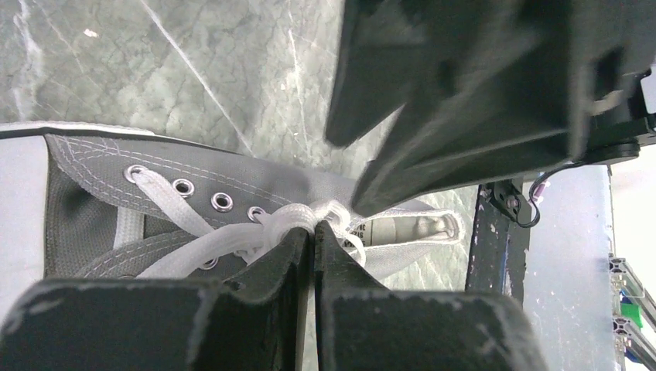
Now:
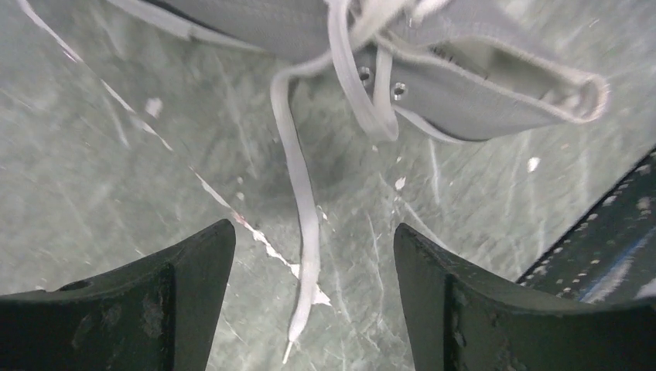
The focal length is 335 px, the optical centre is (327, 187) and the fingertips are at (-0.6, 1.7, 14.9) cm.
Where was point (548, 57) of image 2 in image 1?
[420, 211]
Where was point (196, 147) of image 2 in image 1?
out of view
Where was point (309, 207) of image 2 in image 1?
out of view
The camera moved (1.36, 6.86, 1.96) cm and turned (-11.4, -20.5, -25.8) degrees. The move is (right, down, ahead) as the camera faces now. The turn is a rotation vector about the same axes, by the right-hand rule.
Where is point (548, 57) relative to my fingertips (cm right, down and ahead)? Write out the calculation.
Match in image 1: (420, 211)
Lens distortion: small
Corrected for the turn = (420, 211) rotated by (11.4, 20.5, 25.8) degrees = (556, 219)
Disparity in y = 219 - 57 = 162 px
Pixels from centre = 219 - 187 = 32 px
Depth = (focal length * move down - pixels from centre * move ahead) / disparity = (335 * 6.86 - 32 * 1.96) / 162 = (2298.1 - 62.72) / 162 = 2235.38 / 162 = 13.8 cm
Right of the camera = (x - centre x) * depth / focal length = (548 - 327) * 13.8 / 335 = 9.1 cm
Down from the camera = (y - centre y) * depth / focal length = (57 - 187) * 13.8 / 335 = -5.4 cm
From the fingertips = (right, down, depth) - fingertips = (9.1, -5.4, 13.8) - (-0.6, 1.7, 14.9) = (9.7, -7.1, -1.1) cm
Between the fingers? no
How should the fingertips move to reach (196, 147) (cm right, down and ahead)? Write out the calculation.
Match in image 1: out of view, so can't triangulate
Estimated depth: about 16.8 cm
Right of the camera = (x - centre x) * depth / focal length = (196 - 327) * 16.8 / 335 = -6.6 cm
Down from the camera = (y - centre y) * depth / focal length = (147 - 187) * 16.8 / 335 = -2.0 cm
From the fingertips = (right, down, depth) - fingertips = (-6.6, -2.0, 16.8) - (-0.6, 1.7, 14.9) = (-6.0, -3.7, 1.9) cm
Between the fingers? no
